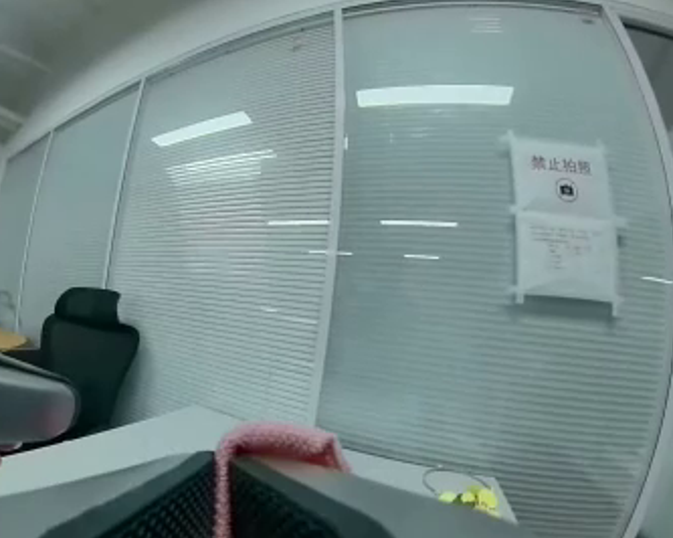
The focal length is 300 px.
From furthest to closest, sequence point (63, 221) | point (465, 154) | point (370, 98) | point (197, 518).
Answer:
point (63, 221) > point (370, 98) > point (465, 154) > point (197, 518)

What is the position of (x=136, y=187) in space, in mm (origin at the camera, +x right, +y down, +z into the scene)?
(-892, -407, 1179)

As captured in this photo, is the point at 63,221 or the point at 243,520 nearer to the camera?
the point at 243,520

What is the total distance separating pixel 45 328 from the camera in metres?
0.889

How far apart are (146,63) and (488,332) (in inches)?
77.68

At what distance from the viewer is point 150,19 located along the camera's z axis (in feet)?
4.491

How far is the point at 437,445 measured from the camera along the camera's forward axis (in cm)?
79.7

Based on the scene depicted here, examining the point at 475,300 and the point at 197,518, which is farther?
the point at 475,300

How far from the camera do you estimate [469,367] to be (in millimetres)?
823

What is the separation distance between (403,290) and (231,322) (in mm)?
560

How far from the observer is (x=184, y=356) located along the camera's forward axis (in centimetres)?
99.2

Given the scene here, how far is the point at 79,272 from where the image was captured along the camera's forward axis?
119.0 centimetres

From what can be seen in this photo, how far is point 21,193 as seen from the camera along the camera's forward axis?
1496 millimetres

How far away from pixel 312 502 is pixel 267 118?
1.217 m

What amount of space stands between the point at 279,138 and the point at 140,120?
0.836m

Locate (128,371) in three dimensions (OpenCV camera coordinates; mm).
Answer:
(-791, 405, 952)

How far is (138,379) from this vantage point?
1015mm

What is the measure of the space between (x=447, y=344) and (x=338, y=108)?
0.815 metres

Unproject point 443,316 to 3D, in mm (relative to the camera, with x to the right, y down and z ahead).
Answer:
(296, 125, 862)

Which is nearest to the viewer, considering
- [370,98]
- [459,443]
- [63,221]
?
[459,443]

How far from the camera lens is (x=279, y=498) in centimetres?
7.1

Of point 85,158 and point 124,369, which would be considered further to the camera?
point 85,158

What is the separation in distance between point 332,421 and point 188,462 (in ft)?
2.866
